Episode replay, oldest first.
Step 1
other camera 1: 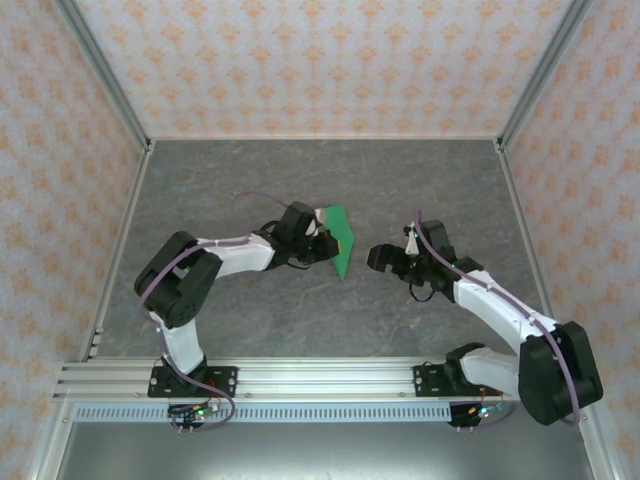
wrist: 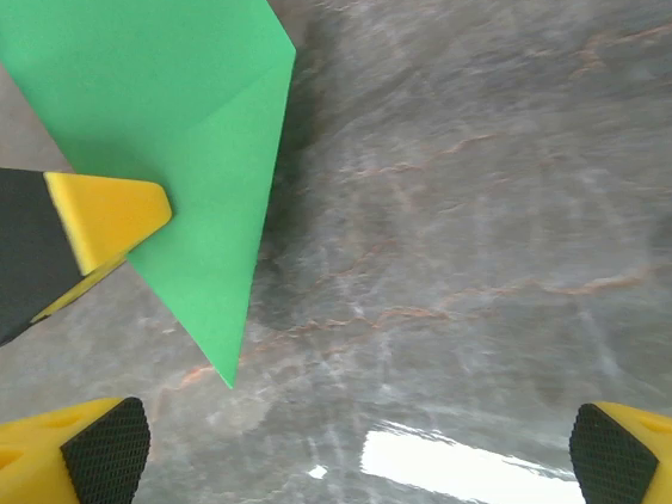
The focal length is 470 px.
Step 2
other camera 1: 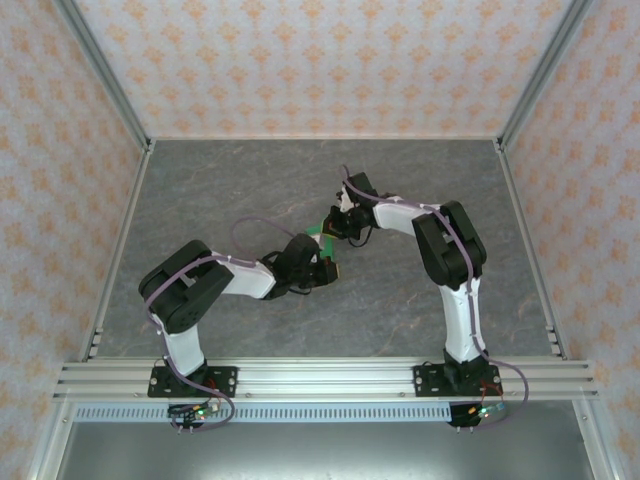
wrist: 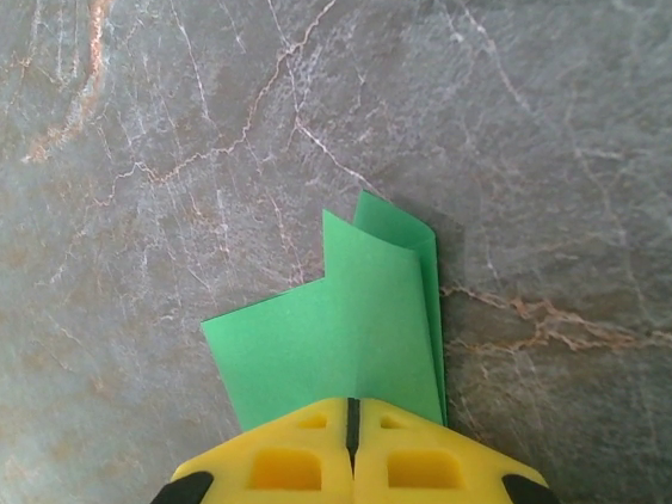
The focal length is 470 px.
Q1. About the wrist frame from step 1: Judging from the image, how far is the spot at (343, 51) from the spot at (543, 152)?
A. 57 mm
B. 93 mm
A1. B

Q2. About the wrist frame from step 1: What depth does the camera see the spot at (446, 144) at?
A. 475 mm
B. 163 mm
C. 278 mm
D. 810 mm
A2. B

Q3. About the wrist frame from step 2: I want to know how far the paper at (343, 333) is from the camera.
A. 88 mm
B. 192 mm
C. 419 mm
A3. A

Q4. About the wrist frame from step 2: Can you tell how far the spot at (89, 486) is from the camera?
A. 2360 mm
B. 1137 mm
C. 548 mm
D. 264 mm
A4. D

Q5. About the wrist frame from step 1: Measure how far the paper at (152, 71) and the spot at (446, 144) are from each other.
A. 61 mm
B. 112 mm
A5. B

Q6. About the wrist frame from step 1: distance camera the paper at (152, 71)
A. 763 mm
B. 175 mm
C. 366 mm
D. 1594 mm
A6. B

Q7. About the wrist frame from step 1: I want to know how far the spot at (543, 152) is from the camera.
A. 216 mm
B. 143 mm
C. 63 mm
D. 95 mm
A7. B

